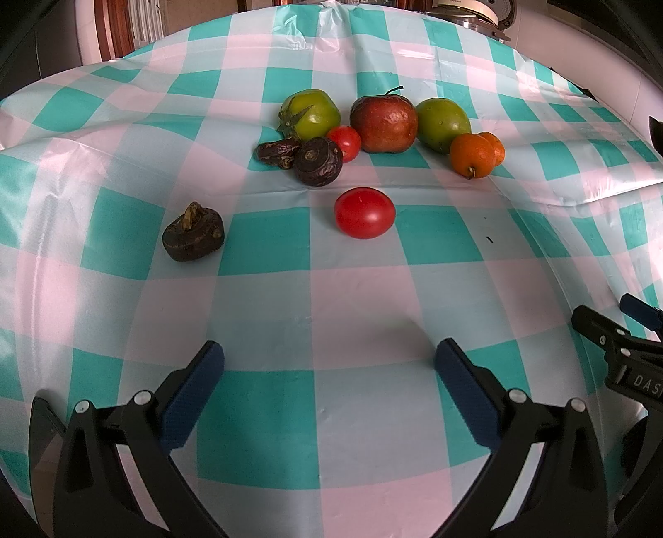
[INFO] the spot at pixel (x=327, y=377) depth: 0.107 metres
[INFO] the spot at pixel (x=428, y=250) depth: 0.150 metres
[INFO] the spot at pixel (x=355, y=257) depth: 0.147 metres
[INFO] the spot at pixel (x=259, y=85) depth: 0.228 metres
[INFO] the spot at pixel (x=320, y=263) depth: 0.145 metres
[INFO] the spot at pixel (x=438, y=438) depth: 0.088 metres
